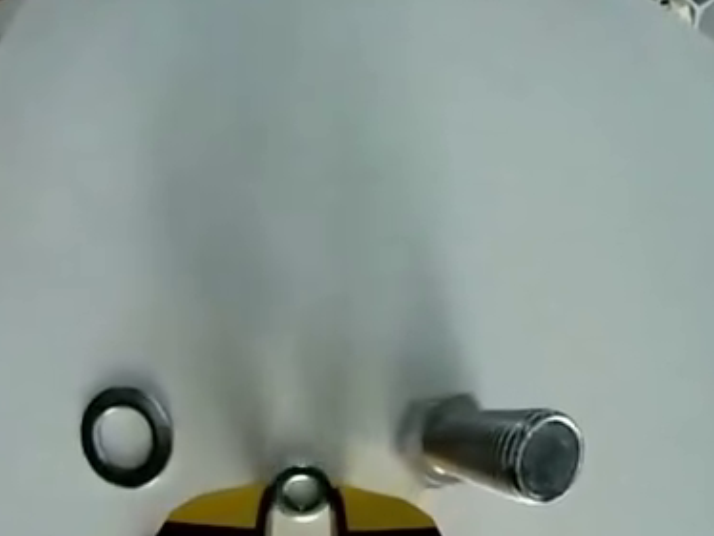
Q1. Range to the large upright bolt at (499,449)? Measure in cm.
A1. 6.7 cm or so.

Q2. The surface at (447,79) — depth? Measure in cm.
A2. Around 18.2 cm.

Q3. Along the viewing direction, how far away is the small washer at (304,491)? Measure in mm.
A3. I'd say 113 mm.

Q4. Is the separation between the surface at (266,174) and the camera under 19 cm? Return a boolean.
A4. True

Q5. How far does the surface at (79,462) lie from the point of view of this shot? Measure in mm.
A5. 103 mm or so.

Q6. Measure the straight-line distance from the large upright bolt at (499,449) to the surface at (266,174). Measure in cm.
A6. I get 12.3 cm.

